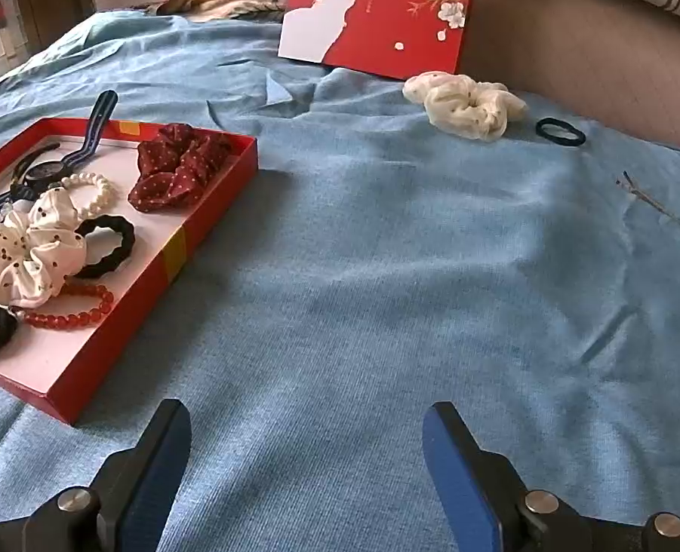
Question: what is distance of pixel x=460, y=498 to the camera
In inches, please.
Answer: 3.3 inches.

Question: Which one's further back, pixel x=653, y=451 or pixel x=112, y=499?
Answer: Pixel x=653, y=451.

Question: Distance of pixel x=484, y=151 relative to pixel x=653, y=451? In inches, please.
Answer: 12.0 inches.

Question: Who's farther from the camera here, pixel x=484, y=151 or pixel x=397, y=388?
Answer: Pixel x=484, y=151.

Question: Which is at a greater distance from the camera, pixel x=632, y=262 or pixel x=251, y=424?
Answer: Pixel x=632, y=262.

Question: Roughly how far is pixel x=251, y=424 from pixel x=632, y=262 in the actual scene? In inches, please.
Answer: 12.1 inches.

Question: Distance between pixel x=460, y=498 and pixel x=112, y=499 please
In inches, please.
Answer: 2.6 inches.

